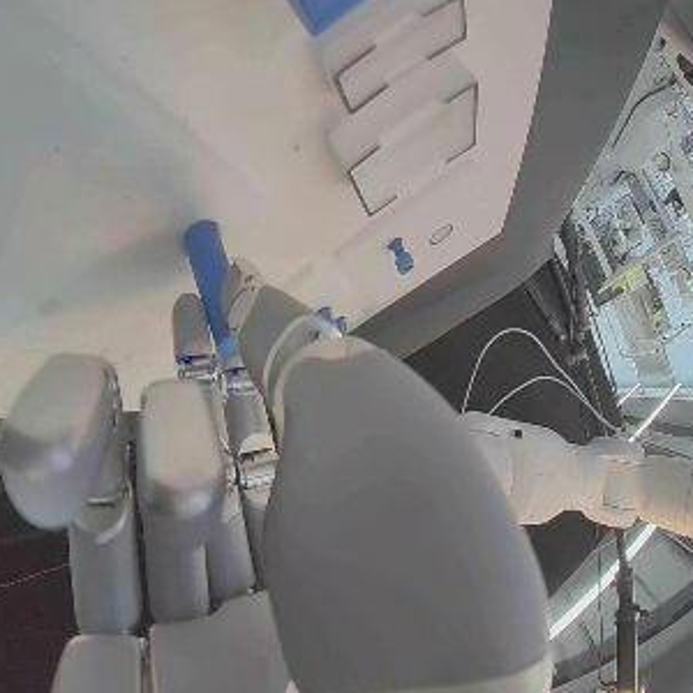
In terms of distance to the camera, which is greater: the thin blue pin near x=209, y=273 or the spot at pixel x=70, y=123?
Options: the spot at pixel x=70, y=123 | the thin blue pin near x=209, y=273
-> the thin blue pin near x=209, y=273
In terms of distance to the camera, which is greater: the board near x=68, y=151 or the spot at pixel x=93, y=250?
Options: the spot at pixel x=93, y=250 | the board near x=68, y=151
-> the spot at pixel x=93, y=250
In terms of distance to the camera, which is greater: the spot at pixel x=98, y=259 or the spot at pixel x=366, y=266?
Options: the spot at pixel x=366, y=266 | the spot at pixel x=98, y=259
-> the spot at pixel x=366, y=266
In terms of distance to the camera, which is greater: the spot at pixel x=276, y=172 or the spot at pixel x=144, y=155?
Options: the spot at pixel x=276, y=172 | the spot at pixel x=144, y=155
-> the spot at pixel x=276, y=172
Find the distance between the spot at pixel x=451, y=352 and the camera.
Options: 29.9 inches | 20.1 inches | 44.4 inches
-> 29.9 inches
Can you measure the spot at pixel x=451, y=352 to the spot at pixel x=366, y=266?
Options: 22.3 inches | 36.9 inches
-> 22.3 inches
